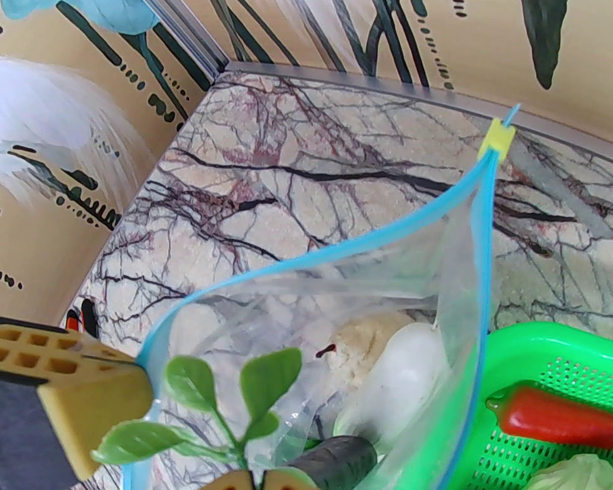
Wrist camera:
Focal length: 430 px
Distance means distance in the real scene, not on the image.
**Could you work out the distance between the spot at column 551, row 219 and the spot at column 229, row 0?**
~0.476 m

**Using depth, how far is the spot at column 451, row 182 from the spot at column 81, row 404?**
~0.377 m

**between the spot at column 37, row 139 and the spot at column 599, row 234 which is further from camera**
the spot at column 37, row 139

